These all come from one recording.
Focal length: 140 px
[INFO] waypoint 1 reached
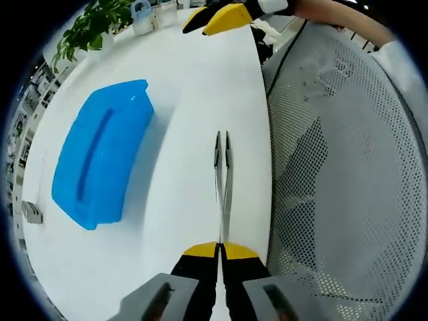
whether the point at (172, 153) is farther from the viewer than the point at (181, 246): Yes.
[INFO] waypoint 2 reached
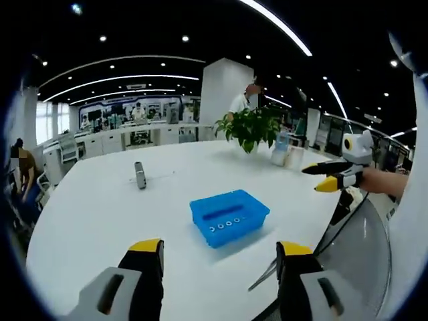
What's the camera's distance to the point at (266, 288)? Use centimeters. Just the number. 18.1
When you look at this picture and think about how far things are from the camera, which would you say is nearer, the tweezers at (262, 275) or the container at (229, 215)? tweezers
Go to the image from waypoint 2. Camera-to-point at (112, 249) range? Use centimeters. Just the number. 20.5
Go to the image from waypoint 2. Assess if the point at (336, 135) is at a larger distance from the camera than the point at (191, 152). Yes.
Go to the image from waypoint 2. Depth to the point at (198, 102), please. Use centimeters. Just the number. 476.4
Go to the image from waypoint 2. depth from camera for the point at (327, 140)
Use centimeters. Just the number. 405.2
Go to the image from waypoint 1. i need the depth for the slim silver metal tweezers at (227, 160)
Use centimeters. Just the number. 14.6
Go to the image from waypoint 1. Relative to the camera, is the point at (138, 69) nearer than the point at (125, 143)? No.
